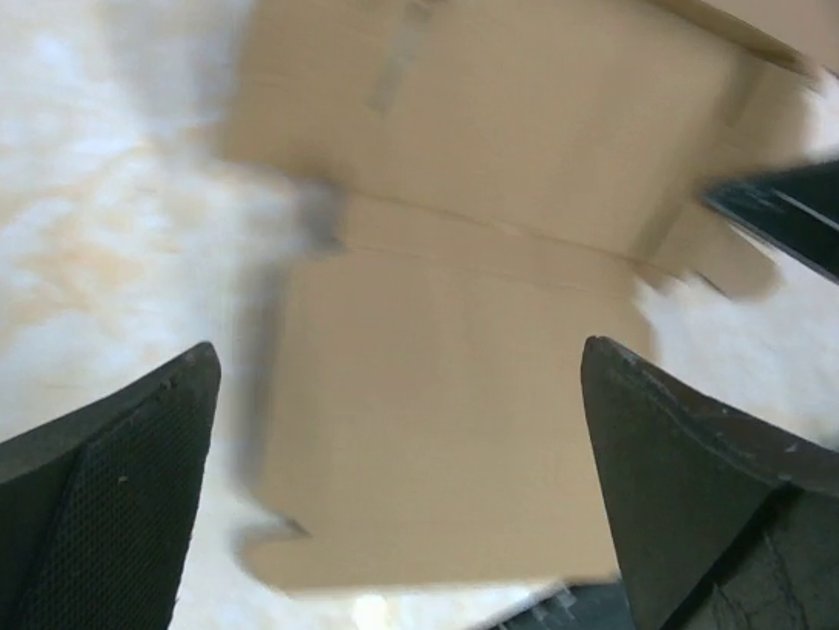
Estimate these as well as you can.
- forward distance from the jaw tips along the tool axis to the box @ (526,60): 19 centimeters.
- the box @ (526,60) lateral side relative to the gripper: Right.
